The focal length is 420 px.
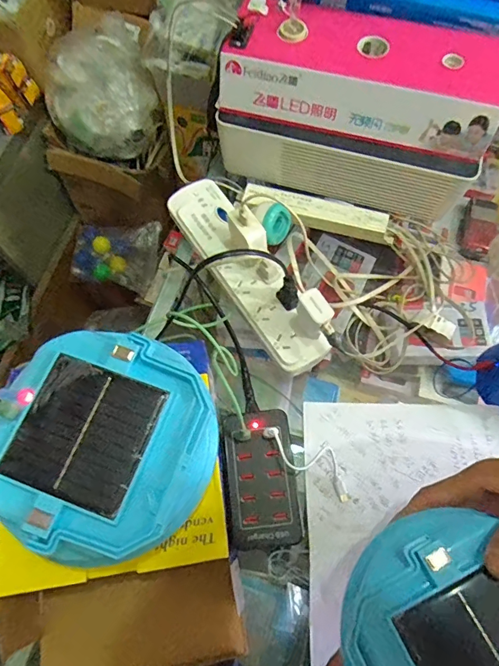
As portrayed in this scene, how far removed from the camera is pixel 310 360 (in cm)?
45.1

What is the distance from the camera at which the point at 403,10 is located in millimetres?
456

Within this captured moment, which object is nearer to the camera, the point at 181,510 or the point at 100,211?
the point at 181,510

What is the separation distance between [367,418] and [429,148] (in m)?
0.301

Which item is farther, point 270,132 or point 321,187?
point 321,187

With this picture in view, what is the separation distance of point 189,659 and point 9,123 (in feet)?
3.226

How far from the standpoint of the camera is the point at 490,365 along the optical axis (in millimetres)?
447

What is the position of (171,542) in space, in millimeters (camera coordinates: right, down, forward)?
(-63, 168, 342)

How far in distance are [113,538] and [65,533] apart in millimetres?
32

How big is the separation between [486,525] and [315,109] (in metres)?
0.428

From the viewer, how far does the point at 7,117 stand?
87.1 cm

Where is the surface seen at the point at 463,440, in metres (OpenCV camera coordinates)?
(0.227, 0.114, 0.450)

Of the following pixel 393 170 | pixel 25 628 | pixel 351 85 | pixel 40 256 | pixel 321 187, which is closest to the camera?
pixel 25 628

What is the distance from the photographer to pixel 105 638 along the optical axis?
14.79 inches

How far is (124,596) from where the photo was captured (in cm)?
38.8

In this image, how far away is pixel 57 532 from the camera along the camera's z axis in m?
0.280

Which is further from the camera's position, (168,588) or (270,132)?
(270,132)

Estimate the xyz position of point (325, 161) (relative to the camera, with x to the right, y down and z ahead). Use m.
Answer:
(0.091, -0.204, 0.505)

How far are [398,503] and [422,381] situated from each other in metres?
0.287

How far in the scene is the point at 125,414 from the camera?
0.427 meters

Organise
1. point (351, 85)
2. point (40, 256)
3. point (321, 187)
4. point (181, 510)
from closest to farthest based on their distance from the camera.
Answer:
point (181, 510) → point (351, 85) → point (321, 187) → point (40, 256)

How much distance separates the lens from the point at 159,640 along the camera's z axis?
380 mm

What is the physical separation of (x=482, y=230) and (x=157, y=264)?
0.748 metres
